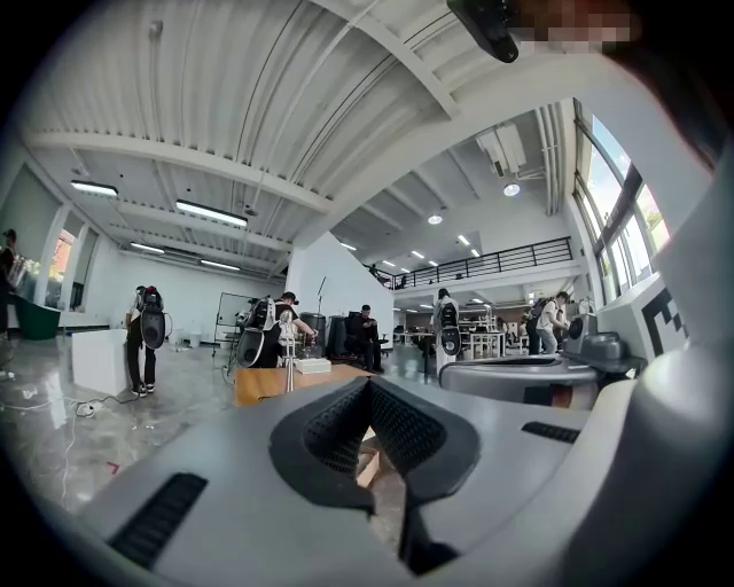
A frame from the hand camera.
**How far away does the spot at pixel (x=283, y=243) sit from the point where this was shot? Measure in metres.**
3.87

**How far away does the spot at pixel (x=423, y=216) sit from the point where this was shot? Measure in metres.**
8.24

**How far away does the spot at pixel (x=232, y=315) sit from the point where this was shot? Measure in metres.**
4.26

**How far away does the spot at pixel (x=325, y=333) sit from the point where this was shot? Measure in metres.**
3.99

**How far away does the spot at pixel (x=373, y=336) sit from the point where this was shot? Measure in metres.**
3.67

